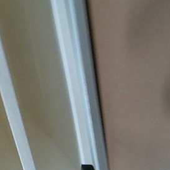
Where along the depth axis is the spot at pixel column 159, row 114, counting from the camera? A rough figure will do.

Its depth is about 19 cm.

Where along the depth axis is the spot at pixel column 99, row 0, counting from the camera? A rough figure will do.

Its depth is about 21 cm.

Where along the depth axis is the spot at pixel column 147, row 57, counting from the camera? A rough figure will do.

Its depth is about 18 cm.

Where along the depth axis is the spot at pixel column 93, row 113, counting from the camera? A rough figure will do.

Its depth is about 26 cm.

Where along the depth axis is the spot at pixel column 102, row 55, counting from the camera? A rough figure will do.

Its depth is about 23 cm.

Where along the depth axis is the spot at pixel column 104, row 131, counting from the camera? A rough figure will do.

Its depth is about 27 cm.

